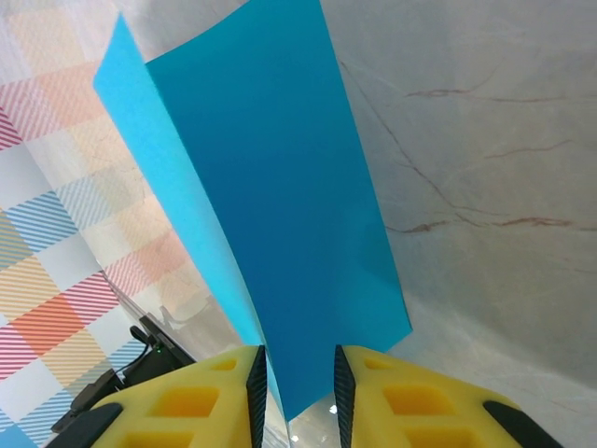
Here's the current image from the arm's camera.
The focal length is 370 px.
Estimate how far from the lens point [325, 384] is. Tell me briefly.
Maybe 97 mm.

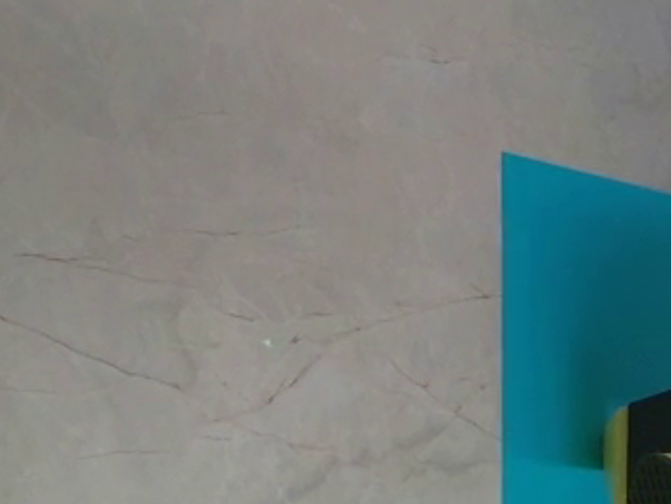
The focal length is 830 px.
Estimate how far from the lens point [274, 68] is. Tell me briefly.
Maybe 246 mm.

